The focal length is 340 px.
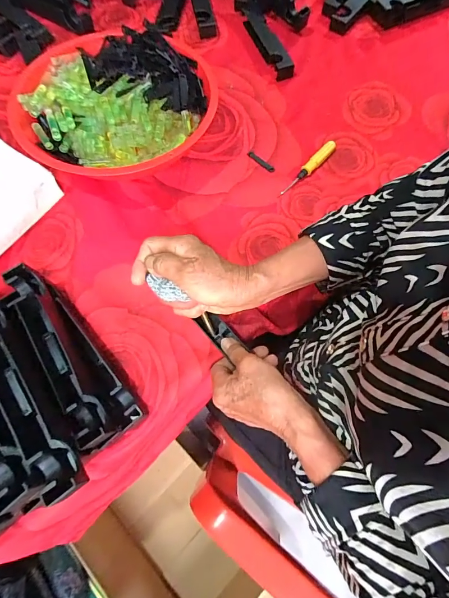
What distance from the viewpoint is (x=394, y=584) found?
0.24 m

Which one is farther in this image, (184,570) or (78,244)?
(184,570)

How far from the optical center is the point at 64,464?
301 millimetres

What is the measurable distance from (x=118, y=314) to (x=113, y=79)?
318 mm

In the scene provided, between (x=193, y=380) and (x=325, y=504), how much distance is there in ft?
0.56

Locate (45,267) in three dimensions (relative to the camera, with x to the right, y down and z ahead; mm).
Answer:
(-212, -40, 420)

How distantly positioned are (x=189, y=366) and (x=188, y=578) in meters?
0.70

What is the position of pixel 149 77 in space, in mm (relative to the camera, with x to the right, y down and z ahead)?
(-103, -305, 448)

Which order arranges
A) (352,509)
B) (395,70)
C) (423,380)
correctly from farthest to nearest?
(395,70) > (352,509) > (423,380)

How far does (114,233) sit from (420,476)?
0.38 m

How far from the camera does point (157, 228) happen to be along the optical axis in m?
0.44

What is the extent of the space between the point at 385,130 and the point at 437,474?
1.625ft

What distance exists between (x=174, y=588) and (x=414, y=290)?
0.89m

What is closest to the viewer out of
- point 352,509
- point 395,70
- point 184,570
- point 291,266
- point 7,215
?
point 352,509

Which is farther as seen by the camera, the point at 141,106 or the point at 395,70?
the point at 395,70

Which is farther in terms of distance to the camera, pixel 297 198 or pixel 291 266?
pixel 297 198

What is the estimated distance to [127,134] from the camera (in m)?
0.44

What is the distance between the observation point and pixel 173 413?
391mm

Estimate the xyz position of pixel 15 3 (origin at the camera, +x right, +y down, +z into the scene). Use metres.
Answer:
(-0.358, -0.512, 0.572)

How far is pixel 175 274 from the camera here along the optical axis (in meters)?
0.30

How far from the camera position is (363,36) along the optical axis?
54.6 centimetres

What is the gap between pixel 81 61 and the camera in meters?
0.44

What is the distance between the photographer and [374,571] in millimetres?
250
